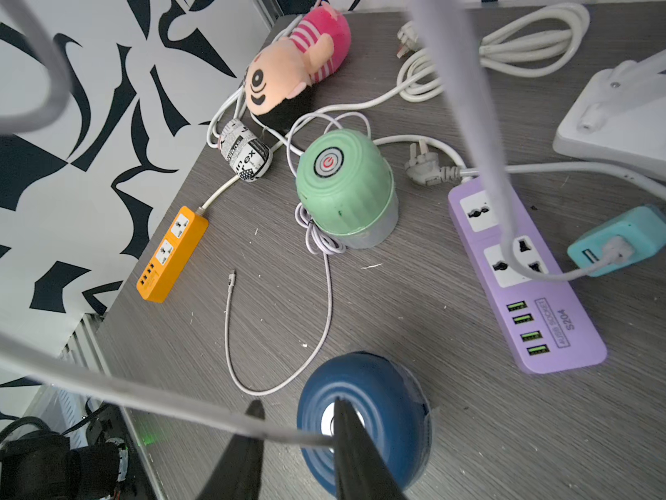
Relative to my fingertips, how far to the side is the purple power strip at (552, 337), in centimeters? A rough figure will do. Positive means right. +18
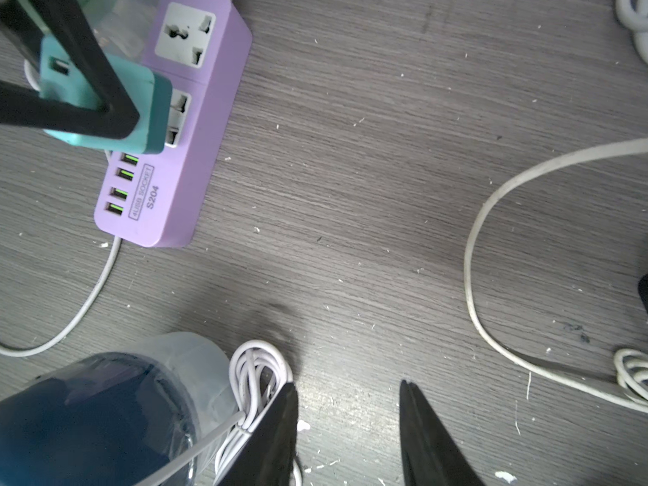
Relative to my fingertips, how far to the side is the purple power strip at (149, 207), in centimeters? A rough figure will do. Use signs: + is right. -13
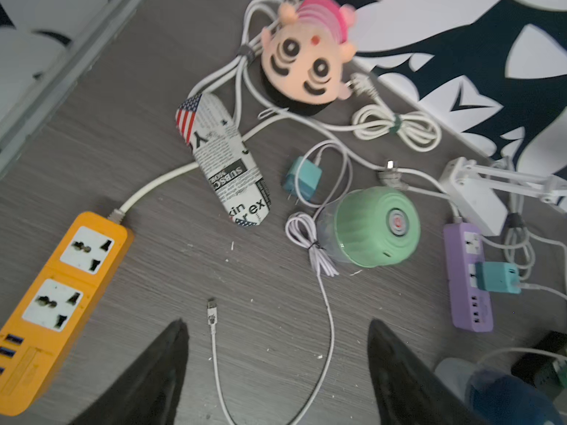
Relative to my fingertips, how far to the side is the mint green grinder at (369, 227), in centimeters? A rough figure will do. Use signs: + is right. +10
